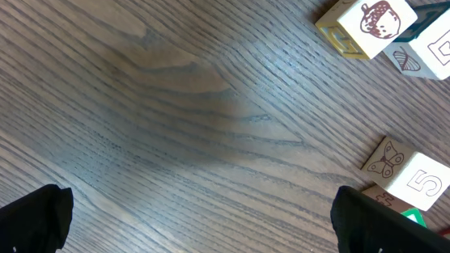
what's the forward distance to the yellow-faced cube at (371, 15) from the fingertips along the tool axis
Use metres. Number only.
0.075
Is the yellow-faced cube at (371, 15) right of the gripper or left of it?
right
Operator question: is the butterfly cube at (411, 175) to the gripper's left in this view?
Nope.
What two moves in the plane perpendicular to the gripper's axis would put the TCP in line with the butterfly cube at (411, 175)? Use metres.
right: 0.135 / down: 0.035
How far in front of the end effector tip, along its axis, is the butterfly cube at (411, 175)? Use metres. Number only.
0.054
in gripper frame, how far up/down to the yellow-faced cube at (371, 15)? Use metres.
up: 0.056
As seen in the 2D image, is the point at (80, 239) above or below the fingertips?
Below.
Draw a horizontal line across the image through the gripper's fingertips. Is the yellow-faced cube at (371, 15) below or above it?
Above.
